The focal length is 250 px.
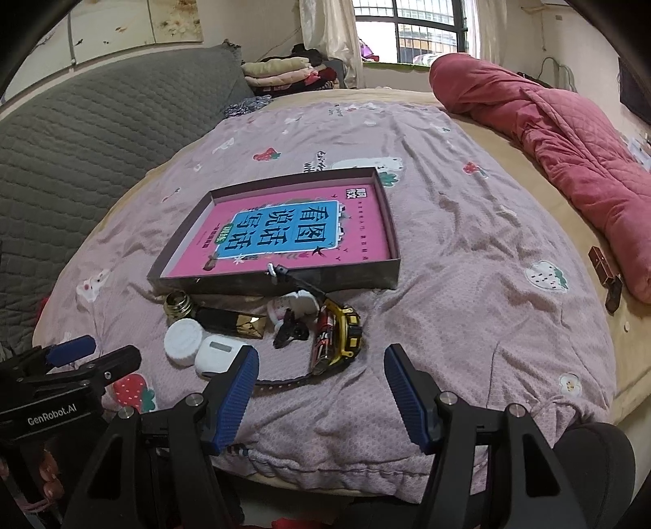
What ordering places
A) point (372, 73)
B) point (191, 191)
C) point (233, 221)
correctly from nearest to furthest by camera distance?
point (233, 221)
point (191, 191)
point (372, 73)

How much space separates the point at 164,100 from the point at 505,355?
1.341 metres

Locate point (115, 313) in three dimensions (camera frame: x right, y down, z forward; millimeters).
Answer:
(-303, 41, 271)

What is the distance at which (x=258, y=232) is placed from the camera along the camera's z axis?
1.097 ft

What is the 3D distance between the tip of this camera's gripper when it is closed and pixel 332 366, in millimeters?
76

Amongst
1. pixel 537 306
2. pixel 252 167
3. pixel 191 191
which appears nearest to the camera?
pixel 537 306

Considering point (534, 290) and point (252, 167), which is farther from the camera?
point (252, 167)

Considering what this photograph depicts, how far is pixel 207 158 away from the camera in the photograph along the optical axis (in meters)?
0.626

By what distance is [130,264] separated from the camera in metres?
0.341

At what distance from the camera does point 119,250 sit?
379 millimetres

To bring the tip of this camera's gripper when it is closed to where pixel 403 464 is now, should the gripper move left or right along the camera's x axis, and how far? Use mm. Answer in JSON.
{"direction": "right", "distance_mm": 62}

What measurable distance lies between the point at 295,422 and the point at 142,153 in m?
1.019

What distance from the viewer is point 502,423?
61mm

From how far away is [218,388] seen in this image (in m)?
0.083

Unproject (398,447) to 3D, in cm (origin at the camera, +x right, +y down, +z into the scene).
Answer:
(5.7, 12.2, 15.4)

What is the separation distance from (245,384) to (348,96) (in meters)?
1.496

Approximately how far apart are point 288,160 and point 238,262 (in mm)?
341

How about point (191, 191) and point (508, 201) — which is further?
point (191, 191)

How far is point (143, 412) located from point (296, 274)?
23.1cm

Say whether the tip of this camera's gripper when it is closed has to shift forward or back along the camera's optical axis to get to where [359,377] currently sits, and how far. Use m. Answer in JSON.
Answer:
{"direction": "forward", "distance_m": 0.064}

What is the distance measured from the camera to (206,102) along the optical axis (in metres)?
0.976

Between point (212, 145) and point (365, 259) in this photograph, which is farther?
point (212, 145)

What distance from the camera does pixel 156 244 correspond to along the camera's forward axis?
1.218 feet

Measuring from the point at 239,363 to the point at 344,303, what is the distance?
15.7 centimetres

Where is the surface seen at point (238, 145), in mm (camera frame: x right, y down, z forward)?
(-258, -424, 646)

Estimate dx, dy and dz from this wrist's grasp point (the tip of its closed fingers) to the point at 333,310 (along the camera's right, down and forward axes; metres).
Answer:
(0.008, -0.014, 0.093)

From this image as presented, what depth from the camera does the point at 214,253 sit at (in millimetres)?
320
